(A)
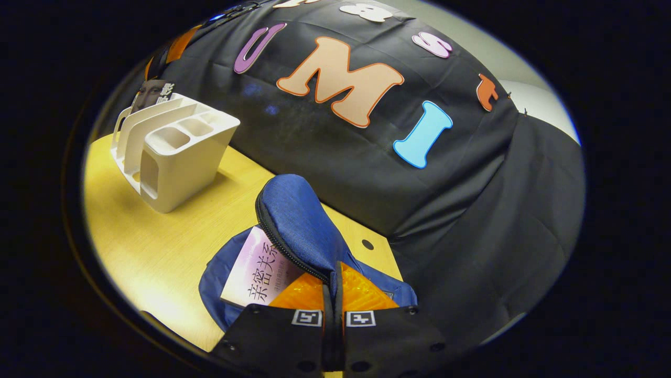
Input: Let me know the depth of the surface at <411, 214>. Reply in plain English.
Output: The distance between the camera and the surface at <411, 214> comes out to 66.4 cm.
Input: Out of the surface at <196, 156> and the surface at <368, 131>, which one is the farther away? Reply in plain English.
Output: Of the surface at <196, 156> and the surface at <368, 131>, the camera is farther from the surface at <368, 131>.
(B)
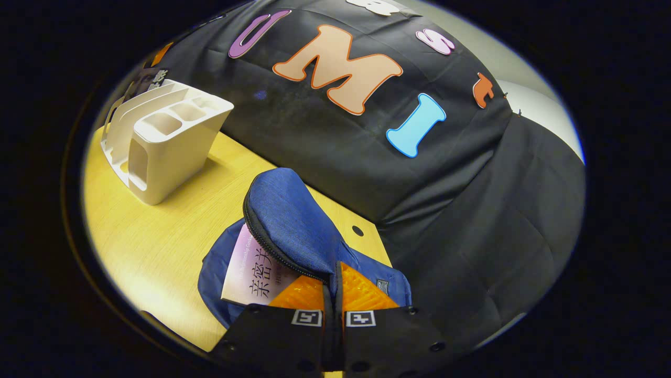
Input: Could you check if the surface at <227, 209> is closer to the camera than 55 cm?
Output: Yep.
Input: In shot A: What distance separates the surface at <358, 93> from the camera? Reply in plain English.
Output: The scene depth at the surface at <358, 93> is 46.0 cm.
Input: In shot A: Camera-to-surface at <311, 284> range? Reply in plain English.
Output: The surface at <311, 284> lies at roughly 9.8 cm from the camera.
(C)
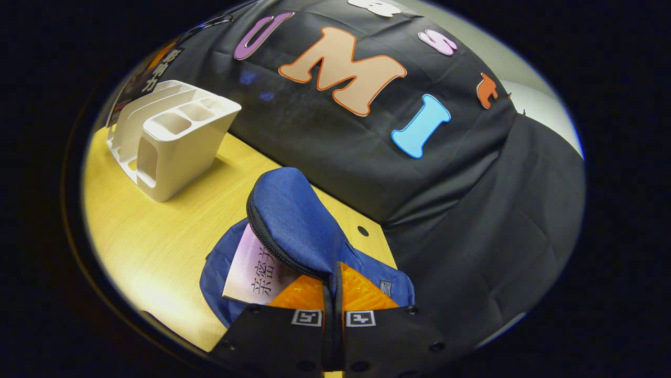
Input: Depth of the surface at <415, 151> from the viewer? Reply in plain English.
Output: The surface at <415, 151> lies at roughly 57.9 cm from the camera.
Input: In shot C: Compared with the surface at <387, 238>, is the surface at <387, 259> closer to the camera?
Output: Yep.
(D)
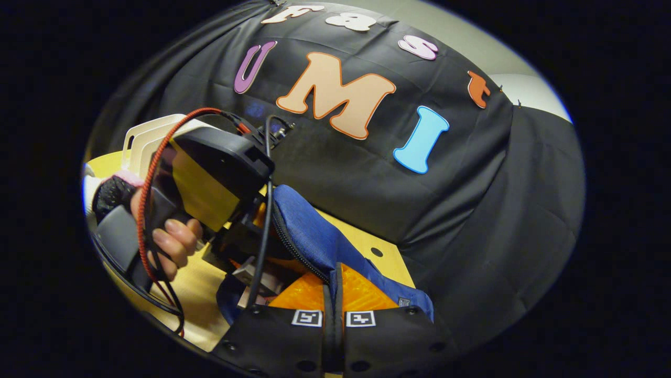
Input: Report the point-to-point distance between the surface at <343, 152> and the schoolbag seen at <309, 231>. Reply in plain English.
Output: The vector from the surface at <343, 152> to the schoolbag seen at <309, 231> has a length of 49.2 cm.
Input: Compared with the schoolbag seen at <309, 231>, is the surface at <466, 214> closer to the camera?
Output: Nope.
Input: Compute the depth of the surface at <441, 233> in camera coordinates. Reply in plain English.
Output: The estimated depth of the surface at <441, 233> from the camera is 65.1 cm.
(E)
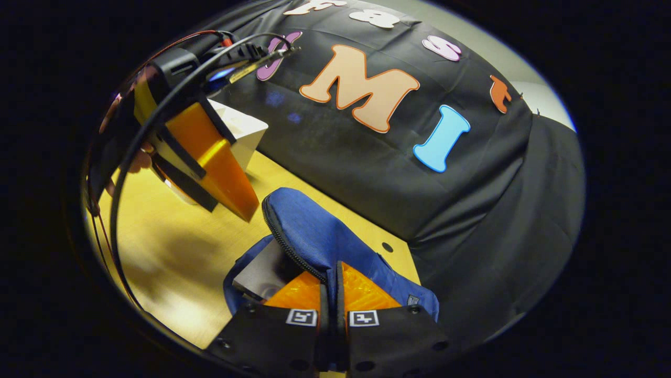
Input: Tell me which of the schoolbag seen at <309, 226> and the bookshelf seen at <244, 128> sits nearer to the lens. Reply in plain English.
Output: Out of the schoolbag seen at <309, 226> and the bookshelf seen at <244, 128>, closest to the camera is the schoolbag.
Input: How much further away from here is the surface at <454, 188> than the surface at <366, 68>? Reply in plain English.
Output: The additional distance from the camera to the surface at <454, 188>, beyond the surface at <366, 68>, is 13.3 cm.
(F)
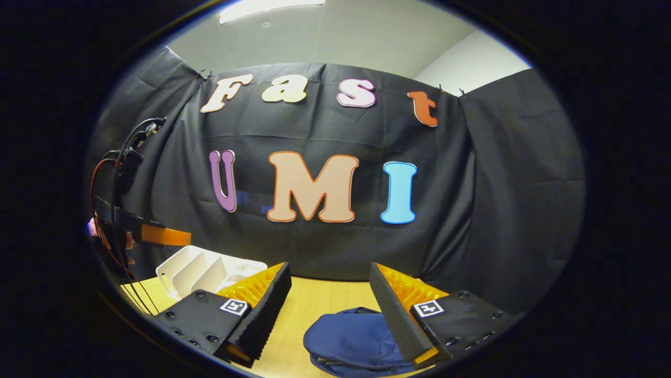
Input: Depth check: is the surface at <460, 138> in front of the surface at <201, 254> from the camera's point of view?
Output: Nope.
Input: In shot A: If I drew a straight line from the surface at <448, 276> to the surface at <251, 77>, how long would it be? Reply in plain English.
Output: The distance from the surface at <448, 276> to the surface at <251, 77> is 126.1 cm.
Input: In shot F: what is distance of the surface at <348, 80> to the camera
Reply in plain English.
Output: The surface at <348, 80> lies at roughly 65.3 cm from the camera.
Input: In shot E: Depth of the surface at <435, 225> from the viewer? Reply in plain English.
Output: The distance between the camera and the surface at <435, 225> comes out to 62.8 cm.
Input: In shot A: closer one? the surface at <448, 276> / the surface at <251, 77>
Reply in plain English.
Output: Comparing how far the surface at <448, 276> and the surface at <251, 77> are from the camera, the nearer is the surface at <251, 77>.
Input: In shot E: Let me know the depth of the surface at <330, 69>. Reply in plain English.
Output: Relative to the camera, the surface at <330, 69> sits at a depth of 45.0 cm.
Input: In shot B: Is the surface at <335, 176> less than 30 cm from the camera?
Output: Nope.
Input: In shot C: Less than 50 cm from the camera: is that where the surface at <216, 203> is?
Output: Yep.
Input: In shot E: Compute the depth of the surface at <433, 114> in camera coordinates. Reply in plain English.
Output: The distance between the camera and the surface at <433, 114> comes out to 48.1 cm.
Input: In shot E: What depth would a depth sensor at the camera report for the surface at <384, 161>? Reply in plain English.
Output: Measured from the camera, the surface at <384, 161> is 57.4 cm away.
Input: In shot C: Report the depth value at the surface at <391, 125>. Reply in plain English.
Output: The distance from the camera to the surface at <391, 125> is 53.0 cm.
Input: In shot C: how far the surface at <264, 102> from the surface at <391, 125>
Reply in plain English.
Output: Taking depth into account, the surface at <264, 102> and the surface at <391, 125> are 46.2 cm apart.
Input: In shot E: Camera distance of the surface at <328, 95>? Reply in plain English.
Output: The camera is separated from the surface at <328, 95> by 50.8 cm.
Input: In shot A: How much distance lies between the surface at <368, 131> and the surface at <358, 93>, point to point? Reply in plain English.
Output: A straight line from the surface at <368, 131> to the surface at <358, 93> would be 15.2 cm long.
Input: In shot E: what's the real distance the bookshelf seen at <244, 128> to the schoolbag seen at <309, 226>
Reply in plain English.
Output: The segment joining the bookshelf seen at <244, 128> and the schoolbag seen at <309, 226> has a length of 36.1 cm.
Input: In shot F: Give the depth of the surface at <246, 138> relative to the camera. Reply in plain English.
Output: Measured from the camera, the surface at <246, 138> is 63.4 cm away.
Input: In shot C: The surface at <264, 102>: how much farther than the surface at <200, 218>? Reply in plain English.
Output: From the camera, the surface at <264, 102> is more distant than the surface at <200, 218> by 25.8 cm.
